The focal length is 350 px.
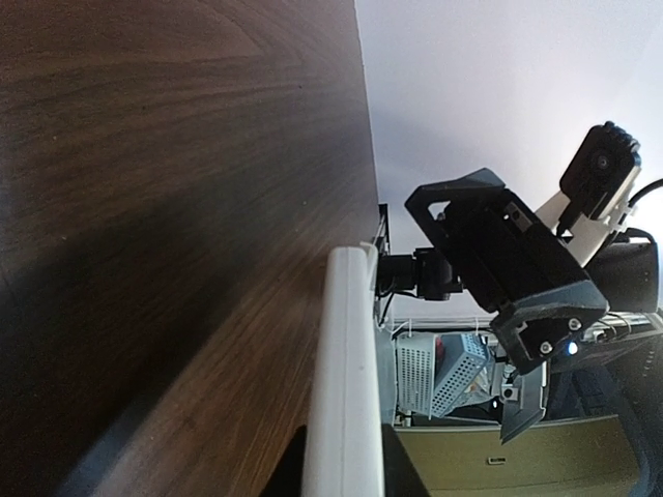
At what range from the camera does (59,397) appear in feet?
0.228

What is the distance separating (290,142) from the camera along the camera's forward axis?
0.806 ft

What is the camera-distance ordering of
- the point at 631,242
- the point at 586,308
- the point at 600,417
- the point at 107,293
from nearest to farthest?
the point at 107,293 → the point at 586,308 → the point at 631,242 → the point at 600,417

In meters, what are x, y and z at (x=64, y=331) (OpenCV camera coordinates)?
(-0.077, 0.020, 0.075)

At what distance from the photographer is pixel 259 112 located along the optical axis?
19.6cm

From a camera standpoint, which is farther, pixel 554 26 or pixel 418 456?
pixel 418 456

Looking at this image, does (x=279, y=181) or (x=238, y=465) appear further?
(x=279, y=181)

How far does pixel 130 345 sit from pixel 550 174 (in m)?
0.794

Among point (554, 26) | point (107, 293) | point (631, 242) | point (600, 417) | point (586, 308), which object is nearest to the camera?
point (107, 293)

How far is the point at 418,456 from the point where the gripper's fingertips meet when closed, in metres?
2.930

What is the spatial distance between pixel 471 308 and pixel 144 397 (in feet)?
2.686

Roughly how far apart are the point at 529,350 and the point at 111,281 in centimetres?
20.1

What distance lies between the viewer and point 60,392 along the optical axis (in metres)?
0.070

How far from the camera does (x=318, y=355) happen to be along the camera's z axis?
9.1cm

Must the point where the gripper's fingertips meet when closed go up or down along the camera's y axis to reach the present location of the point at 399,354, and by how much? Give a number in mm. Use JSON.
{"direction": "down", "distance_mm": 206}

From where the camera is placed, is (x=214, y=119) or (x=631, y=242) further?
(x=631, y=242)

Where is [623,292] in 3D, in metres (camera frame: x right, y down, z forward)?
(0.212, 0.025, 0.202)

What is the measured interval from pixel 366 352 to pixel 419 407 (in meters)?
1.005

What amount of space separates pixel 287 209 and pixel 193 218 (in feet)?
0.349

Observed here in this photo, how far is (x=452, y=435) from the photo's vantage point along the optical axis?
2548 mm

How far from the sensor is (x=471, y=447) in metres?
2.414

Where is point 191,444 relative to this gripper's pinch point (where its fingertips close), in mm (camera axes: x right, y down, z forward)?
(-64, 25, 30)

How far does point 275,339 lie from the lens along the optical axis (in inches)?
8.38

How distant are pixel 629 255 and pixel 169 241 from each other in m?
0.294

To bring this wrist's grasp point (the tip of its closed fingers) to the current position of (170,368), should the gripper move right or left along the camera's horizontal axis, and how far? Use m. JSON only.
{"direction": "left", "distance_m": 0.066}

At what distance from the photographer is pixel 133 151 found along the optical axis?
10.2cm

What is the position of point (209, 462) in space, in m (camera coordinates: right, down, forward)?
(-0.060, 0.093, 0.133)
